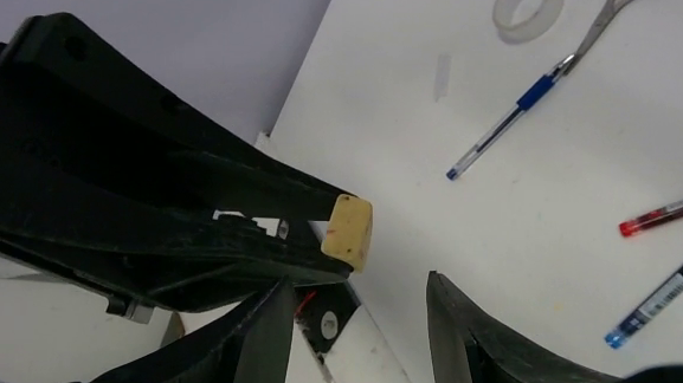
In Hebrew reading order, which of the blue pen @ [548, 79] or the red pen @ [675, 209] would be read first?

The red pen.

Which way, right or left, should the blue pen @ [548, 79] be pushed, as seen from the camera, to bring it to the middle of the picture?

Left.

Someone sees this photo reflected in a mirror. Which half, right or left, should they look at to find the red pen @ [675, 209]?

Left.

